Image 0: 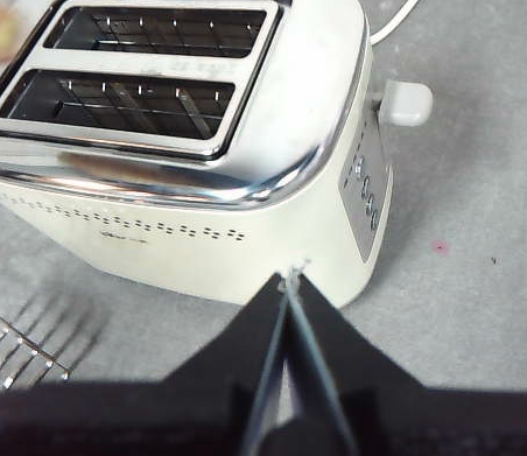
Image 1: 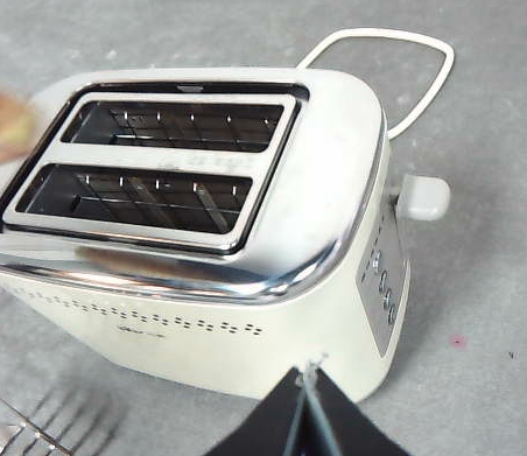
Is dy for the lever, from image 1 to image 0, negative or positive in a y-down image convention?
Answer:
negative
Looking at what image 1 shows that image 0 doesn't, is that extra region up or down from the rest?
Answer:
up
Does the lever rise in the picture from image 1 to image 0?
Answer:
yes
